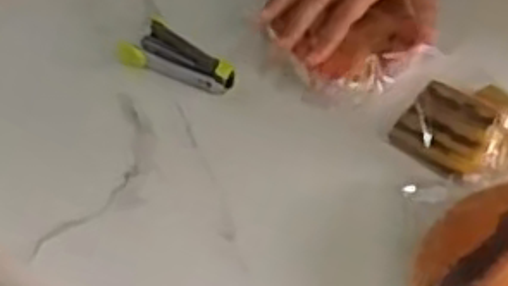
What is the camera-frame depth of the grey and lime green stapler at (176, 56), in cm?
73.8
